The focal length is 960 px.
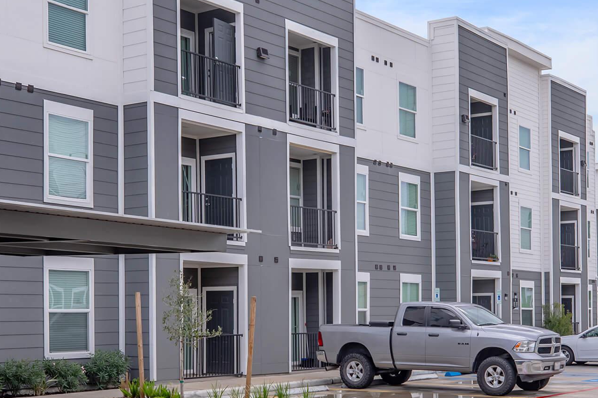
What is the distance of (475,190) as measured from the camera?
3665 centimetres

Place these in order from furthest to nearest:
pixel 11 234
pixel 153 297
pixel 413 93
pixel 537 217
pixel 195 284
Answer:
pixel 537 217 > pixel 413 93 > pixel 195 284 > pixel 153 297 > pixel 11 234

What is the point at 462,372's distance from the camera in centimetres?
2106

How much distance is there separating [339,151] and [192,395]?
34.2 ft

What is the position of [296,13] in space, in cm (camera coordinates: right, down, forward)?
(-7, -508, 2678)

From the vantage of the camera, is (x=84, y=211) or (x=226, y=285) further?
(x=226, y=285)

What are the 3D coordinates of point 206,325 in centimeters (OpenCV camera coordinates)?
(-238, 325, 2453)

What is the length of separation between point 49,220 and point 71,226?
1.24 ft

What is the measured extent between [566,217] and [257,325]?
2419cm

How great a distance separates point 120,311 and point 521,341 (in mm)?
8842

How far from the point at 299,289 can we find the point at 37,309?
990cm

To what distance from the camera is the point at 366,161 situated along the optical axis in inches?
1201

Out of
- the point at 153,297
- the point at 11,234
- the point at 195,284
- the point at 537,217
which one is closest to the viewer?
the point at 11,234

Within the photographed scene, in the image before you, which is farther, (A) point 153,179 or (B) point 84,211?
(A) point 153,179

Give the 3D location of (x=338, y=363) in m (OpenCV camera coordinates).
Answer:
(0.95, 3.93, 22.89)

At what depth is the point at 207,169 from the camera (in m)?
25.0

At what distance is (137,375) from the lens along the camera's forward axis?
69.9 ft

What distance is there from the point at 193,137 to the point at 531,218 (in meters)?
19.4

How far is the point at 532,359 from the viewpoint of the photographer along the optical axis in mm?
20329

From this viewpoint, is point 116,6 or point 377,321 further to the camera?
point 377,321

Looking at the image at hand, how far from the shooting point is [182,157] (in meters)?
24.8

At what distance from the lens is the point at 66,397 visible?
736 inches

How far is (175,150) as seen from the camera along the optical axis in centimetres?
2230
